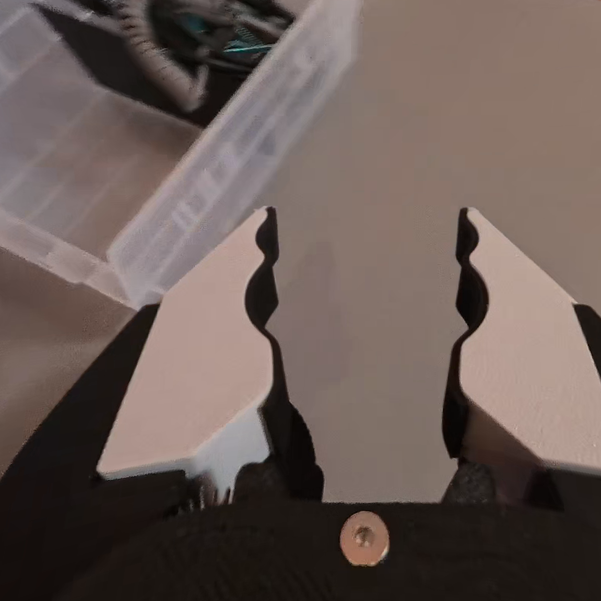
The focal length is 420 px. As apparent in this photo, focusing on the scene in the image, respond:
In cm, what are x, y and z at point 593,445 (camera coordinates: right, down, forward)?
(4.5, 2.2, 6.1)

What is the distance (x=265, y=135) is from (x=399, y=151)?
11.1cm

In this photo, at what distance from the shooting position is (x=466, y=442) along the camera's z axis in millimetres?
73

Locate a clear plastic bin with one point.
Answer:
[3, 125]

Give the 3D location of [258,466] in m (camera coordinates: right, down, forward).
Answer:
(-0.005, 0.024, 0.067)

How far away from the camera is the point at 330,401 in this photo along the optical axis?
0.28 m

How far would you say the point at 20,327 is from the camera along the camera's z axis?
1.070ft

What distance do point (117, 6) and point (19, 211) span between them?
0.570 feet

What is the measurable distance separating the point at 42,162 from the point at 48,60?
0.12 metres

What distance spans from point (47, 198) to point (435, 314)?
310 mm

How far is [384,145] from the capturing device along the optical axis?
32.7 cm

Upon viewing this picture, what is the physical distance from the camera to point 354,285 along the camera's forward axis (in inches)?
11.67

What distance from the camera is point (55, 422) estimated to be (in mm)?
79

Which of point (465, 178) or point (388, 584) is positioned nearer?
point (388, 584)

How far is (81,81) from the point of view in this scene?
1.295 feet

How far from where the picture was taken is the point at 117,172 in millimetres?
357

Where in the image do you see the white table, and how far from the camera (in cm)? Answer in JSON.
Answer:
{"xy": [573, 152], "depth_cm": 29.8}
